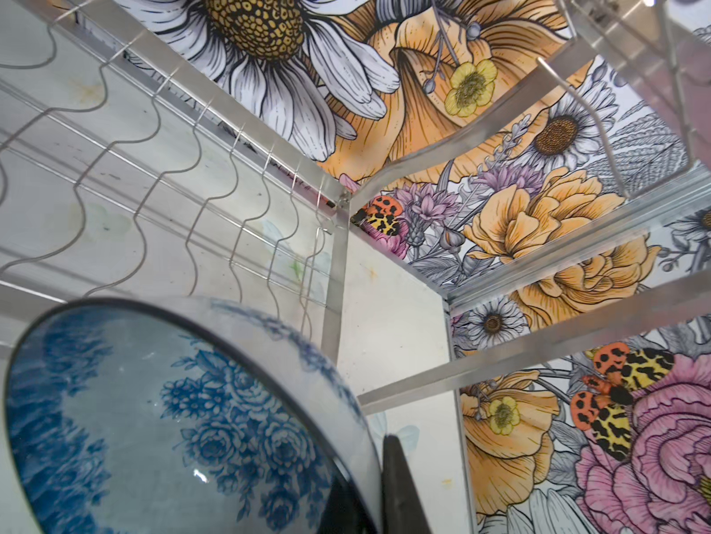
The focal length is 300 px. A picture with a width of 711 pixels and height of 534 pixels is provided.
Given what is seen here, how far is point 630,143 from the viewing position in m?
0.40

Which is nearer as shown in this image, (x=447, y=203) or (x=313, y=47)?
(x=313, y=47)

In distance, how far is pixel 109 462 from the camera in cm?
10.9

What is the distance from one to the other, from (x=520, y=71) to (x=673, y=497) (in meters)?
0.51

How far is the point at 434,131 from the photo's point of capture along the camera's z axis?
1.352 feet

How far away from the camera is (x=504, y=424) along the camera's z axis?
1.659 feet

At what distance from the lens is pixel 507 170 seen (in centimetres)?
44.7

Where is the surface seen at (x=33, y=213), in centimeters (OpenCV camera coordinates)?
(-24.0, -3.7, 24.1)

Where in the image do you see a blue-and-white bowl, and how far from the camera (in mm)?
(162,416), 117 mm

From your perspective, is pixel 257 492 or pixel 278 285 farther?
pixel 278 285

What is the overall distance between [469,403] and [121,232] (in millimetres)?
596

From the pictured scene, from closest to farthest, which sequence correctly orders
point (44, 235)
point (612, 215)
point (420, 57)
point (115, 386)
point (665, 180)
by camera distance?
1. point (115, 386)
2. point (44, 235)
3. point (420, 57)
4. point (665, 180)
5. point (612, 215)

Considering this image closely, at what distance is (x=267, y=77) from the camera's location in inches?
14.94

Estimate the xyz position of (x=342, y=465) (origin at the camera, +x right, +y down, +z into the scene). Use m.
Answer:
(-0.003, 0.042, 0.066)

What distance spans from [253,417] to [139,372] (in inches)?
1.70

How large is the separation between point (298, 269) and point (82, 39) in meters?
0.29

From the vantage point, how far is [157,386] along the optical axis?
0.11m

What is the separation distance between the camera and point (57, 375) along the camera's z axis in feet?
0.30
